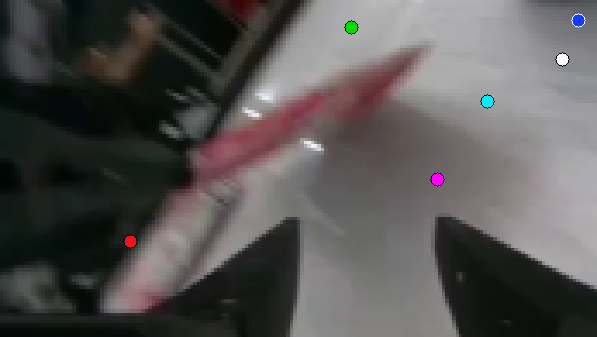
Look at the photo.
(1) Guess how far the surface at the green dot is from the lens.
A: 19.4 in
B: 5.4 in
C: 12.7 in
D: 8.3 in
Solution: C: 12.7 in
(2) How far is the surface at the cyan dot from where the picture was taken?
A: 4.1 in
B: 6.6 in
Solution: B: 6.6 in
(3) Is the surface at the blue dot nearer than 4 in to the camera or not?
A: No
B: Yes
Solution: A: No
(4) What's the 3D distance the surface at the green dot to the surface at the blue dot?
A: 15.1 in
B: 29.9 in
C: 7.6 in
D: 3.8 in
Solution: C: 7.6 in
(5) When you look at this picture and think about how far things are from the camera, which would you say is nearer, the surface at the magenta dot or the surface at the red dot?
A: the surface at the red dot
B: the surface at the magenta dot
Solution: B: the surface at the magenta dot
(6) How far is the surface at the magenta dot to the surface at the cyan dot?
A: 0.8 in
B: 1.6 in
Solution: B: 1.6 in
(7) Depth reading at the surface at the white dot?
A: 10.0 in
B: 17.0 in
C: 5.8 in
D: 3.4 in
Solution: C: 5.8 in
